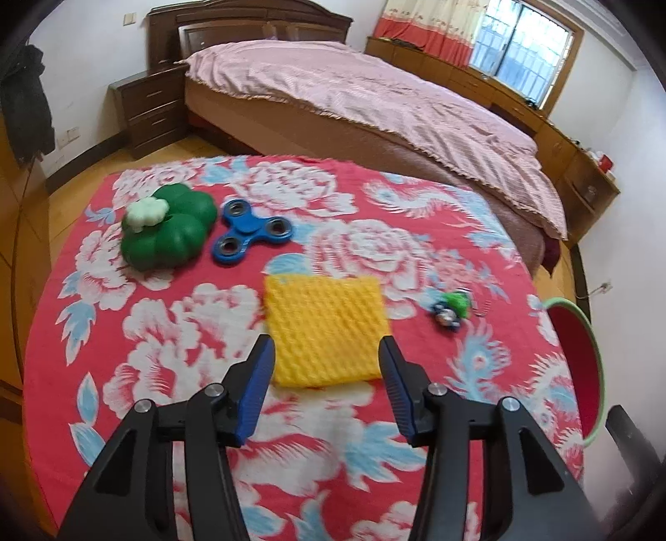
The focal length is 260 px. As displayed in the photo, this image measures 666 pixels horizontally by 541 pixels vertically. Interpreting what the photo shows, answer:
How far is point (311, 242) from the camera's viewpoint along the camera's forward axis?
22.0 centimetres

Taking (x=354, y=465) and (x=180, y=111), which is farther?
(x=180, y=111)

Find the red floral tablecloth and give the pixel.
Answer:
(167, 333)

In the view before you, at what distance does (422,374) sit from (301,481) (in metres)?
0.101

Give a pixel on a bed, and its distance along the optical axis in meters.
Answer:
(354, 104), 0.710 meters

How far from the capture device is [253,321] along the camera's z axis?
0.169m

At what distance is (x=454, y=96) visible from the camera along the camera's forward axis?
4.462ft

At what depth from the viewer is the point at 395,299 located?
201mm

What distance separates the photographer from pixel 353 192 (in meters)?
0.274

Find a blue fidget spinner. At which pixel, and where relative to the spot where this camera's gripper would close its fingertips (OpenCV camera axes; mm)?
(250,231), offset (-65, -71, 71)

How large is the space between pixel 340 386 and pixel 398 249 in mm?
138

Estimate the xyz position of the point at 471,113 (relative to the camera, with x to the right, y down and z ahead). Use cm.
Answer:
(82.0, -94.2, 109.7)

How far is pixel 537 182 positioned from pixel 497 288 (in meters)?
0.670

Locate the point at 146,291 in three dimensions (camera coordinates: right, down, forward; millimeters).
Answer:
(-143, 12, 162)

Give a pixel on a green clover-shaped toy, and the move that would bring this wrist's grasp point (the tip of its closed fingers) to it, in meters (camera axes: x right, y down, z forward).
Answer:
(167, 229), offset (-0.124, -0.070, 0.035)

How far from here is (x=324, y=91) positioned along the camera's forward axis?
2.452ft

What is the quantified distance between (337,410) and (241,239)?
147 millimetres

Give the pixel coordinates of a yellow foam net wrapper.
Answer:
(327, 331)

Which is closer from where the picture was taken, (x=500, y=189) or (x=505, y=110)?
(x=500, y=189)

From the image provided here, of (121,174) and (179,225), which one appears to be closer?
(179,225)

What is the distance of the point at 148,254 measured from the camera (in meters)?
0.159

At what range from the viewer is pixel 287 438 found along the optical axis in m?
0.129
